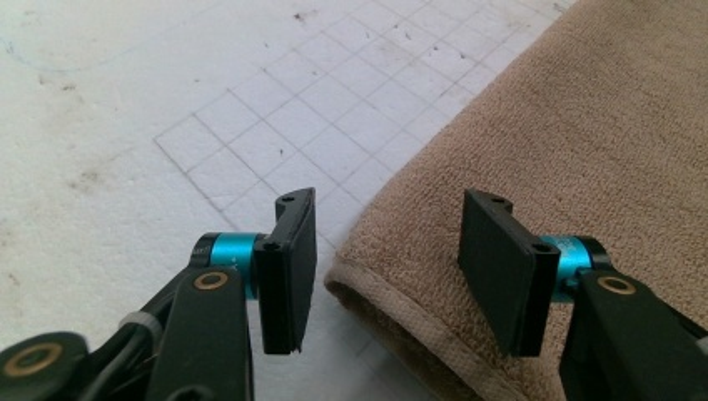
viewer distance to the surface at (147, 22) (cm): 18.8
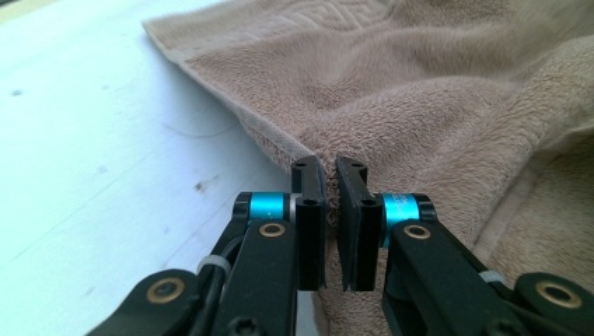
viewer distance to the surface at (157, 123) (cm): 18.7
